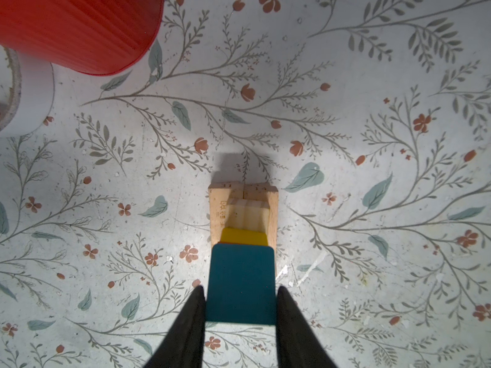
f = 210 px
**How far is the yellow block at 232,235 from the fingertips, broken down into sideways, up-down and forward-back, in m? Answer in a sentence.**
Relative to the jaws and in their own frame, the yellow block at 232,235 is 0.004m left, 0.002m up and 0.037m forward.

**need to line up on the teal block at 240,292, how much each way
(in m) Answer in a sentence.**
The end effector points straight at the teal block at 240,292 after shifting 0.001m right and 0.008m up.

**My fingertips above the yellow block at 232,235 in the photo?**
No.

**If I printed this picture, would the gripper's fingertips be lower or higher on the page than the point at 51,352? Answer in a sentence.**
The gripper's fingertips are higher in the picture.

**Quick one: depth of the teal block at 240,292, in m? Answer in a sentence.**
Looking through the camera, the teal block at 240,292 is about 0.088m away.

